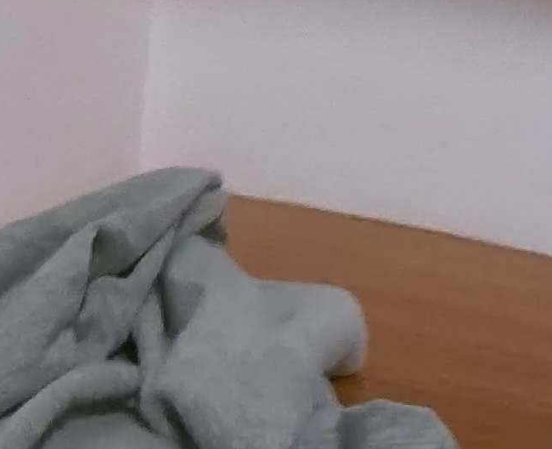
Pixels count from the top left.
In camera coordinates, pixel (x=177, y=126) has a depth of 24.4 in.
Taking depth into account, pixel (x=299, y=45) and pixel (x=540, y=256) are 11.7 in apart.
The camera is separated from pixel (x=299, y=45) by 22.6 in.
The estimated depth of pixel (x=503, y=235) from the camera is 21.9 in.
Measured from the camera, pixel (x=267, y=198) sits behind pixel (x=514, y=148) by 3.5 in.
From the lens, pixel (x=374, y=93) is about 22.2 in away.
